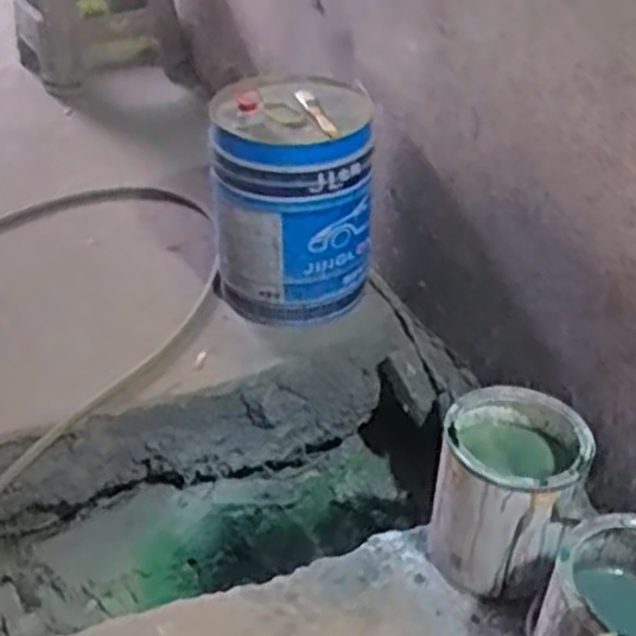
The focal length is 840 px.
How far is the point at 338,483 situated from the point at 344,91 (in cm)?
68.4

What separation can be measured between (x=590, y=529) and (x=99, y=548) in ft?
2.81

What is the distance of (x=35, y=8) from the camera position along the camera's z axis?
2.09 m

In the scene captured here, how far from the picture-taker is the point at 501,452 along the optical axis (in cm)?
105.5

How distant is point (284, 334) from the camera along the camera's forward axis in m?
1.46

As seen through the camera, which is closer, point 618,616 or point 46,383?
point 618,616

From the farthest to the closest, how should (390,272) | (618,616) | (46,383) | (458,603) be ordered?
(390,272) > (46,383) > (458,603) > (618,616)

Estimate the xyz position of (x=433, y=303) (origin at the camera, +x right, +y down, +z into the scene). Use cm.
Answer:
(19.3, -2.5, 140.3)

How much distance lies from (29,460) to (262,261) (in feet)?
1.53

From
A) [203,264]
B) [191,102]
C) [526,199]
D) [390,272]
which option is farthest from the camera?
[191,102]

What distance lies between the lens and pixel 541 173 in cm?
108.5

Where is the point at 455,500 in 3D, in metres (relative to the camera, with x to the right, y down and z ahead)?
(0.159, 0.211, 0.980)

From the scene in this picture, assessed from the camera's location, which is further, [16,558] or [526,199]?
[16,558]

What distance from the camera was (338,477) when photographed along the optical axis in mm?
1566

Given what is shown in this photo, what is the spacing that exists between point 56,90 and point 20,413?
3.698 feet

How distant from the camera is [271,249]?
1351mm

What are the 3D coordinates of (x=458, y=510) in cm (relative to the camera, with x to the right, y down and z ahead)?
(16.3, 22.3, 97.7)

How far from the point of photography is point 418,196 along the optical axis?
53.10 inches

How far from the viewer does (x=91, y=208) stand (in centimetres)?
172.0

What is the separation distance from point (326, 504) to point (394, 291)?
39.2cm

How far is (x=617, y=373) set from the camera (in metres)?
1.03

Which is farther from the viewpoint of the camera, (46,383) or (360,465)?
(360,465)

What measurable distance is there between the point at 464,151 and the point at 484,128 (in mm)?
53
